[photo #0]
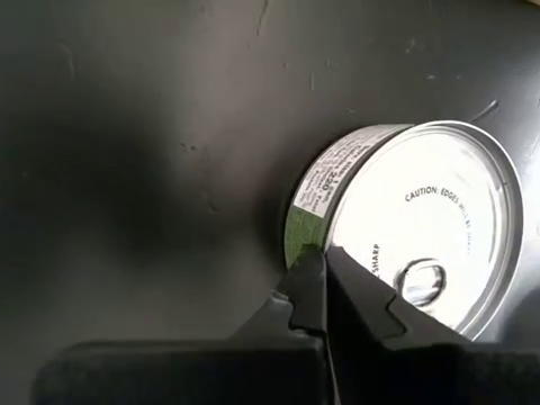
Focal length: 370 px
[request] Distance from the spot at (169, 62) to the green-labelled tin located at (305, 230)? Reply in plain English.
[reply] Roughly 2.7 inches.
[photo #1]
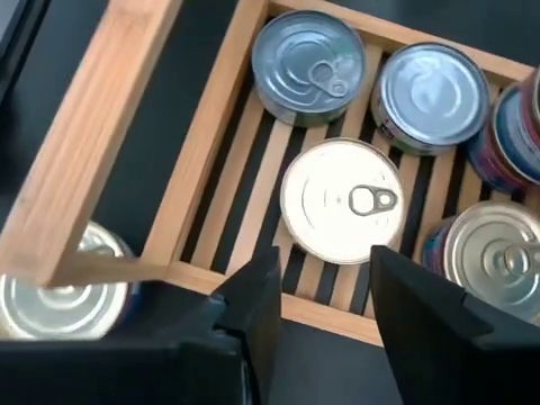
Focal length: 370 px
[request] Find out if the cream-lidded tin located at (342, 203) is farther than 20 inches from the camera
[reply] Nope
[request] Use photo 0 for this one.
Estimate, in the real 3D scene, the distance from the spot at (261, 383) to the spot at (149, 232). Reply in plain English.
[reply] roughly 3.7 inches
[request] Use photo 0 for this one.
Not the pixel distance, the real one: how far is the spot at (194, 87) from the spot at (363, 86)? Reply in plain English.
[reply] Somewhere around 2.6 inches.
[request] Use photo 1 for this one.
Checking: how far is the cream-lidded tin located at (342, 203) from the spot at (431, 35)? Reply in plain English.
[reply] 7.9 inches or so.
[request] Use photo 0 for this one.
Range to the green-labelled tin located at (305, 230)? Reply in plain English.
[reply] I'd estimate 4.6 inches.
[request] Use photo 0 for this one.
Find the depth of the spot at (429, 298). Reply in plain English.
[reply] It's 5.5 inches away.
